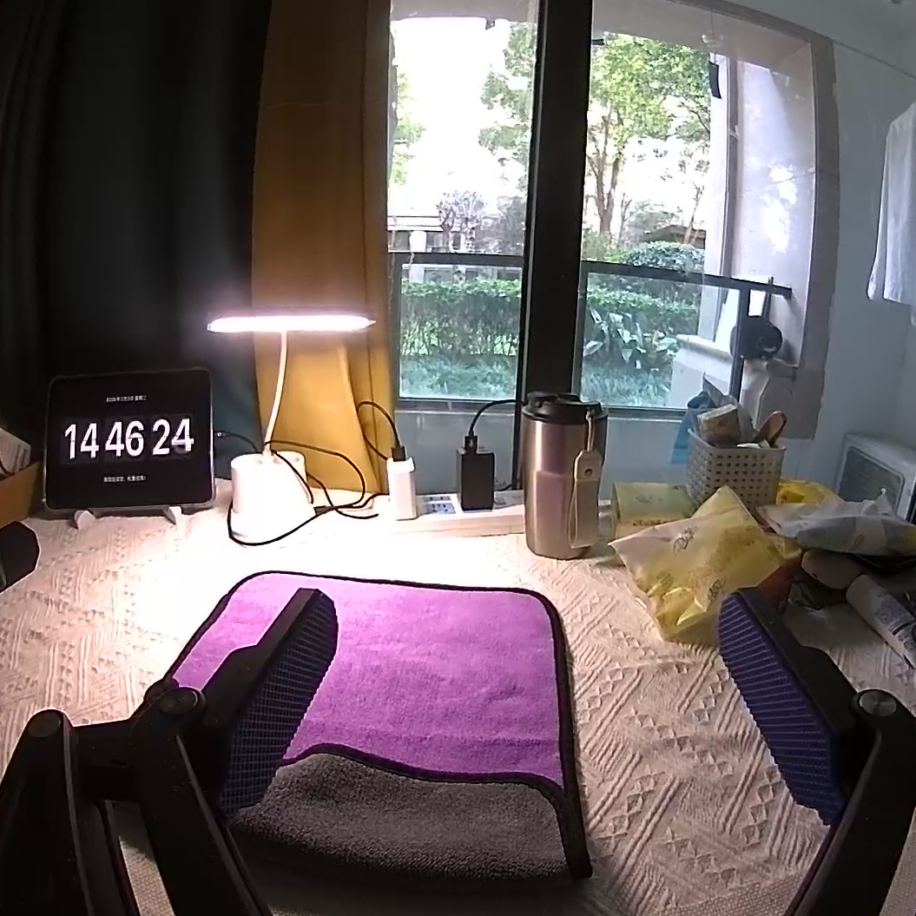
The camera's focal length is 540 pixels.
**Question:** Would the camera flash's light be stronger by the time it reached the power strip @ column 453, row 519 than at the tube @ column 891, row 614?
**Answer:** No.

**Question:** Which direction, right or left in the image, do you nudge the steel tumbler @ column 561, row 475 to move it farther from the tube @ column 891, row 614?
**Answer:** Left.

**Question:** Viewing this photo upside down, on which side of the tube @ column 891, row 614 does the steel tumbler @ column 561, row 475 appear: right or left?
**Answer:** Right.

**Question:** Pulled directly away from the camera, would the power strip @ column 453, row 519 lead the way ahead of the tube @ column 891, row 614?
**Answer:** Yes.

